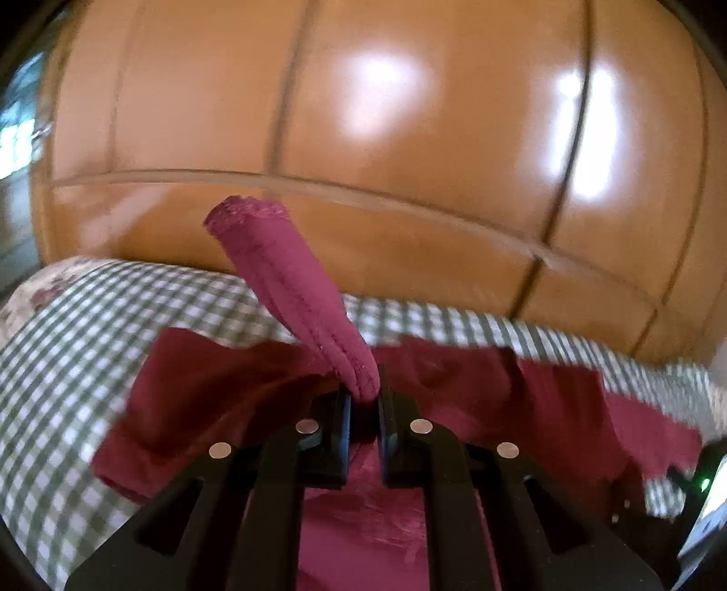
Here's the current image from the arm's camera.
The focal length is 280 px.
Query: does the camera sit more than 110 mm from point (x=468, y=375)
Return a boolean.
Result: true
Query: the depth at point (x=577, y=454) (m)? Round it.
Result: roughly 0.19 m
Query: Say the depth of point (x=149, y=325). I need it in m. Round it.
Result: roughly 0.26 m
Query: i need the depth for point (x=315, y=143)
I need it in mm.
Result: roughly 280 mm
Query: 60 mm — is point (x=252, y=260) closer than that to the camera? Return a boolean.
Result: false
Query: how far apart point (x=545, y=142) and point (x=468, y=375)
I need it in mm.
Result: roughly 302 mm
